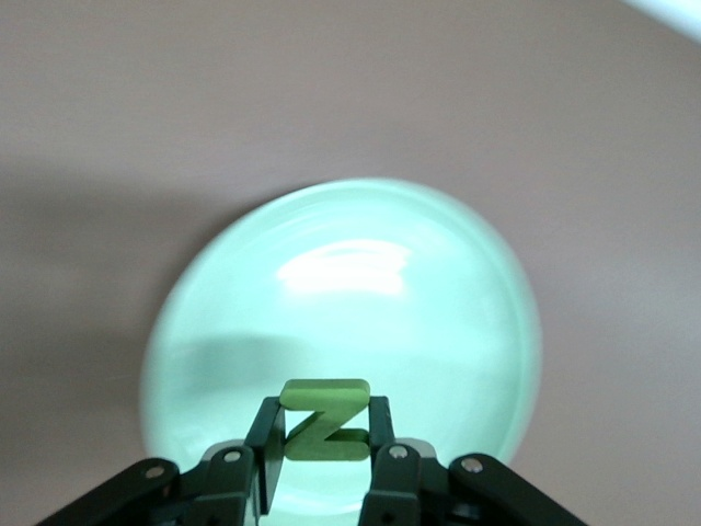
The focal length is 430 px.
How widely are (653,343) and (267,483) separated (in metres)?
0.296

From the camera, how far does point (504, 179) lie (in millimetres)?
253

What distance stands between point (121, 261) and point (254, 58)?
0.381 ft

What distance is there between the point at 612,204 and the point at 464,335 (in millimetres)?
140

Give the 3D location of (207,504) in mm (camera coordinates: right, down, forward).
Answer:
(-31, 51, 90)

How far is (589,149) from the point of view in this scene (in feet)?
0.887

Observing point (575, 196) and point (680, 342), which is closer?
point (575, 196)

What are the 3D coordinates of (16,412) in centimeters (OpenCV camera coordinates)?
(-15.0, 6.6, 18.7)

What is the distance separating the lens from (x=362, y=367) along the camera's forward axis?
0.751 ft

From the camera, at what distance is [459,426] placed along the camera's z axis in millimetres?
246

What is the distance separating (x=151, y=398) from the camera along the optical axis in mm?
186

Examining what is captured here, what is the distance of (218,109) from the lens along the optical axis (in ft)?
0.665

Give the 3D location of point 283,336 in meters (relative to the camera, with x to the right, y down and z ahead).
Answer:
(-0.035, 0.037, 0.215)

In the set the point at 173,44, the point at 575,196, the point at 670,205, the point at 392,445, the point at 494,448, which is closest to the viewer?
the point at 392,445

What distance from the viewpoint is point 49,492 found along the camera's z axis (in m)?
0.193

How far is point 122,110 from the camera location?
0.625 feet

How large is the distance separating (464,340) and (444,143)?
0.113 m

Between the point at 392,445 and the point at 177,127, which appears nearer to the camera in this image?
the point at 392,445

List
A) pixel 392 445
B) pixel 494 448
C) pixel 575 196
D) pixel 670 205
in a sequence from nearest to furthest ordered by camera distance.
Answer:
pixel 392 445
pixel 494 448
pixel 575 196
pixel 670 205

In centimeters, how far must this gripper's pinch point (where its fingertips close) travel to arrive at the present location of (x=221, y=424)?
7.1

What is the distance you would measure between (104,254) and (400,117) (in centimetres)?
16.3

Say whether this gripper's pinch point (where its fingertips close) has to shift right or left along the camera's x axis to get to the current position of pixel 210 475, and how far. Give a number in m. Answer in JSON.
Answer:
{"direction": "left", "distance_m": 0.026}

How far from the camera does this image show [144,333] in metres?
0.200

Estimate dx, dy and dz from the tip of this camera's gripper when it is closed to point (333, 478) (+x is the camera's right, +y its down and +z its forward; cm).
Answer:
(0.0, 5.6, 6.4)

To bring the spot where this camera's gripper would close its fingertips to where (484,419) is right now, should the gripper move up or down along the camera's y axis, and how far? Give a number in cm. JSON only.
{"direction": "down", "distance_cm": 3.0}

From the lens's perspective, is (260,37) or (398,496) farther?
(260,37)

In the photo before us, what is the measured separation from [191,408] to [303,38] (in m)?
0.189
